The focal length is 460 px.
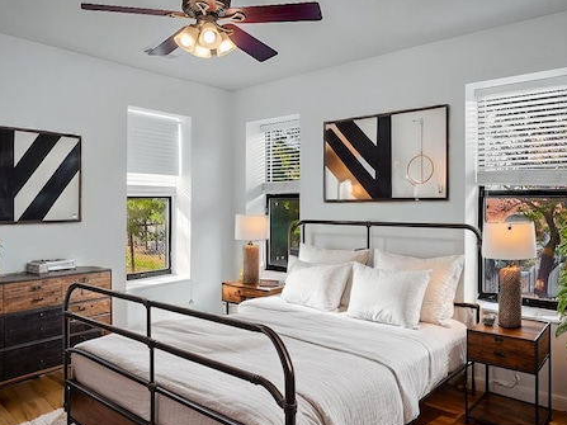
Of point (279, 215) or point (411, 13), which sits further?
point (279, 215)

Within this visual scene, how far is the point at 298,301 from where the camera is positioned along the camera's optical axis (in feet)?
12.4

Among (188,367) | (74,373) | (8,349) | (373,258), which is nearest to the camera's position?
(188,367)

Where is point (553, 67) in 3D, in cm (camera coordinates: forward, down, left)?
(324, -101, -189)

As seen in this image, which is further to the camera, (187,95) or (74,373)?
(187,95)

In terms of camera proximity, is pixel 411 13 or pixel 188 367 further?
pixel 411 13

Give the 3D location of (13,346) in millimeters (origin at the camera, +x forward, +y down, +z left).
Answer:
(3287, 968, 1944)

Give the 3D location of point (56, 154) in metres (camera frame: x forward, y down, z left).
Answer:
(3.92, -0.50, 1.94)

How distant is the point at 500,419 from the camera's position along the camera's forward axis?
302cm

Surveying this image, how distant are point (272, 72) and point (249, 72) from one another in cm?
23

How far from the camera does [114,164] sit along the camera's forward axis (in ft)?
14.2

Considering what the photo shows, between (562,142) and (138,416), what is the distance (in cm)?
332

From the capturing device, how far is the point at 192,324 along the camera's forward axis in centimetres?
307

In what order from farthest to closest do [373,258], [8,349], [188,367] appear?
[373,258] > [8,349] > [188,367]

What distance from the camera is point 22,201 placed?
12.2 ft

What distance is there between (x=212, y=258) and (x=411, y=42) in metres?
3.02

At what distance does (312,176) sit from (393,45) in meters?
1.45

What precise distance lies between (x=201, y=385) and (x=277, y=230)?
3273mm

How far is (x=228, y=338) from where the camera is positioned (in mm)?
2705

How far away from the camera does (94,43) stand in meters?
3.78

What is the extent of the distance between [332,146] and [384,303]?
1778 millimetres

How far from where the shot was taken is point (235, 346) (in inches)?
101

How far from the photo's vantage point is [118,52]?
4002 millimetres
